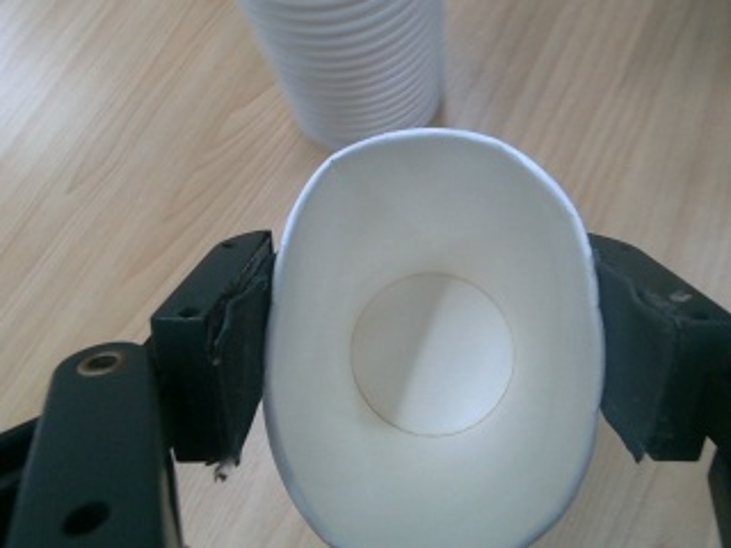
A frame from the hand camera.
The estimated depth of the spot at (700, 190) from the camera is 7.7 inches.
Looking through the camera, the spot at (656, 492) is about 6.6 inches away.
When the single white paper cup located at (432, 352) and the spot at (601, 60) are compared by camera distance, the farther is the spot at (601, 60).
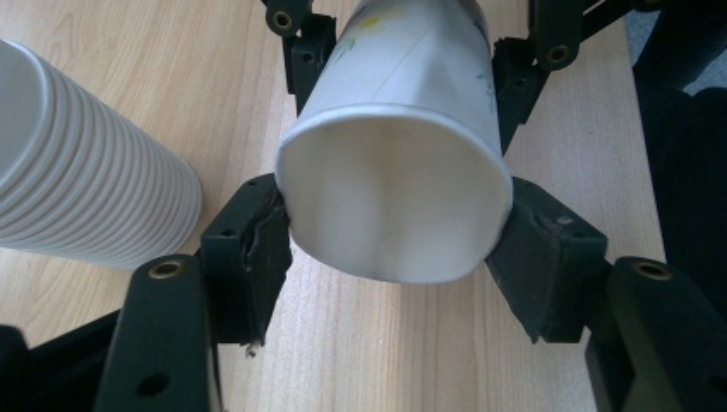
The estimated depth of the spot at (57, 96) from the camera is 5.2 inches.
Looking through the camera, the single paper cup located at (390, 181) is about 3.4 inches away.
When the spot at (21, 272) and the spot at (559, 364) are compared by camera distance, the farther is the spot at (21, 272).
